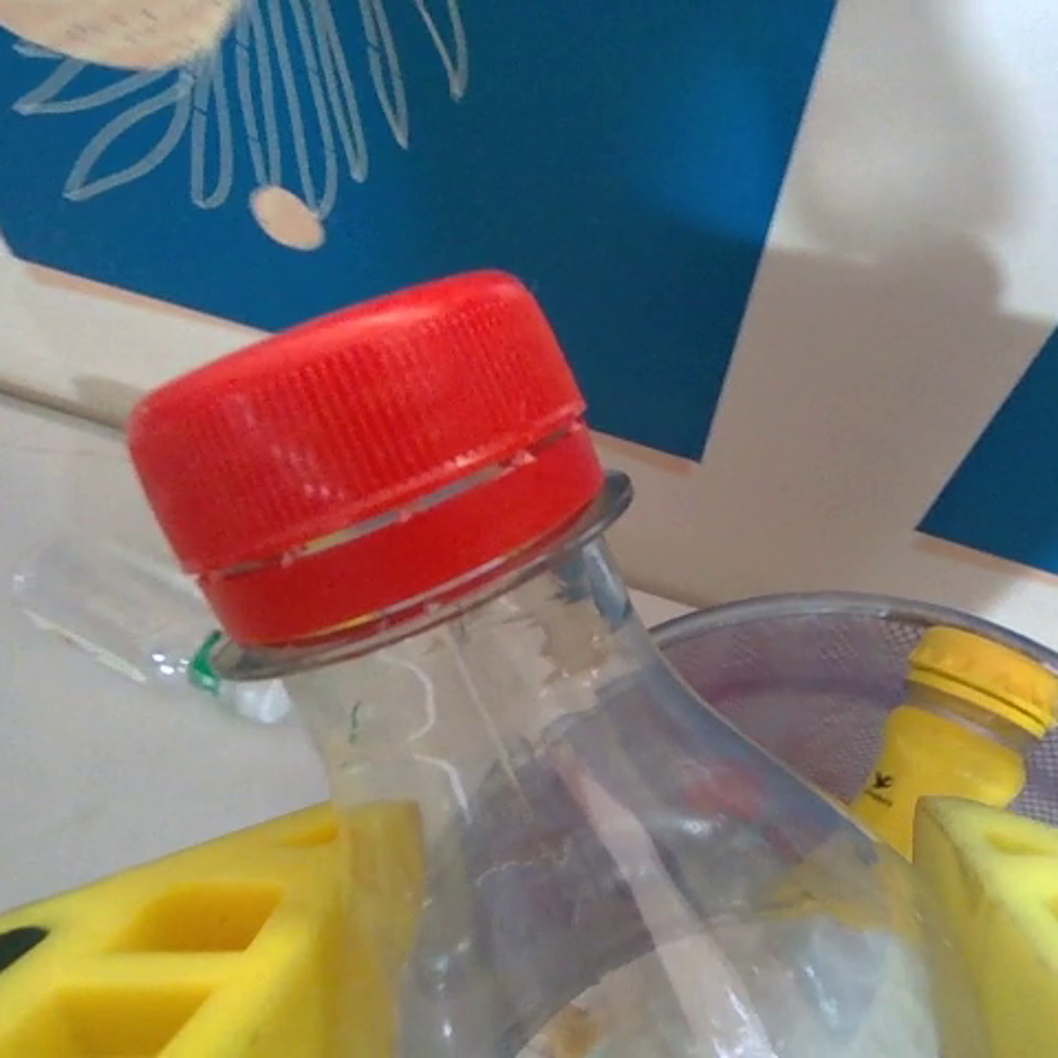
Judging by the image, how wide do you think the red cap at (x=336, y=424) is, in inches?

Roughly 0.8 in.

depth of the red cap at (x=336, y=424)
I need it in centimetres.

I'd say 6.0 cm.

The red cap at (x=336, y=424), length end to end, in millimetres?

Probably 33 mm.

